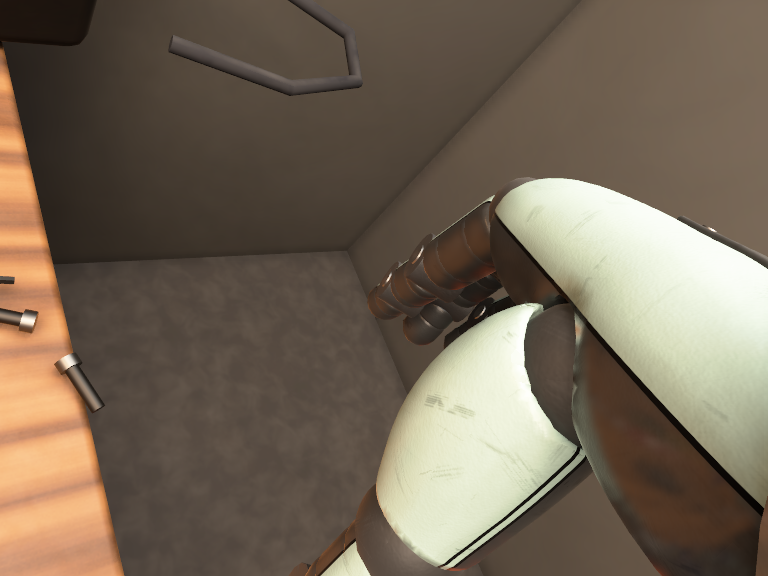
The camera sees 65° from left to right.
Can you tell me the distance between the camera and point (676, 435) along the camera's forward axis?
0.207 feet

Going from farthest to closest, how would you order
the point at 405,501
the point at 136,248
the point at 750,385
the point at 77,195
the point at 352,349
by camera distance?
1. the point at 352,349
2. the point at 136,248
3. the point at 77,195
4. the point at 405,501
5. the point at 750,385

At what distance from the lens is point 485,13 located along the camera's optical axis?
109.0 centimetres

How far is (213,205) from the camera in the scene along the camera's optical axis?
1301 millimetres

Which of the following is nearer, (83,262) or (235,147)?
(235,147)

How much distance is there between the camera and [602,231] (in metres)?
0.094

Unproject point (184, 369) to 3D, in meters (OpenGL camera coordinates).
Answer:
(-0.436, -0.178, -1.311)

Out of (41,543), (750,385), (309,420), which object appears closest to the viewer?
(750,385)

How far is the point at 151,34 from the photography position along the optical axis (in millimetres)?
858

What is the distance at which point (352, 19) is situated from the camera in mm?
979

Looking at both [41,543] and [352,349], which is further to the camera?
[352,349]

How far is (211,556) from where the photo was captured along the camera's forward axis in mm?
1151

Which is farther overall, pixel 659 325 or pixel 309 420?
pixel 309 420

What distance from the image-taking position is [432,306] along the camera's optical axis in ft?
0.707

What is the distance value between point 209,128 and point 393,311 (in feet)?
3.189

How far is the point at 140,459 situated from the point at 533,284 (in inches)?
48.17

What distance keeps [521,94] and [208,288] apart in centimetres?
84.5

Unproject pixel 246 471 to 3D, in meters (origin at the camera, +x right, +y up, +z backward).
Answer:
(-0.292, -0.389, -1.273)

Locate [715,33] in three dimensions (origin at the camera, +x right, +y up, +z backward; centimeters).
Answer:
(54.7, 42.0, -99.1)

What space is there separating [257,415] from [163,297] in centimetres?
34.4

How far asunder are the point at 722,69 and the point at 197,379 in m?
1.163

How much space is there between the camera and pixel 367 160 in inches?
54.29

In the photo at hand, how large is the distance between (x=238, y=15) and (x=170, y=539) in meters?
0.925
